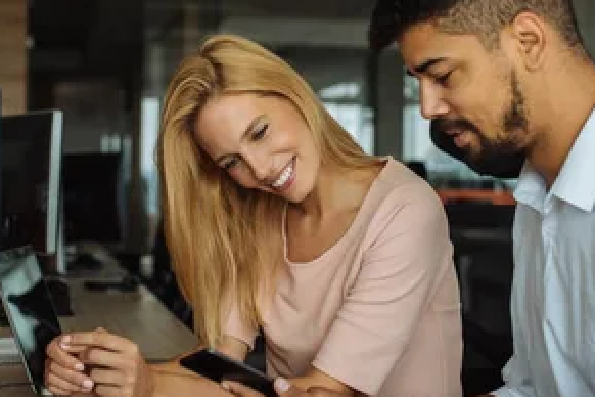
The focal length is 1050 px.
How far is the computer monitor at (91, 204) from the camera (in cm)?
448.8
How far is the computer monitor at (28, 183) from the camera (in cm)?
288.5
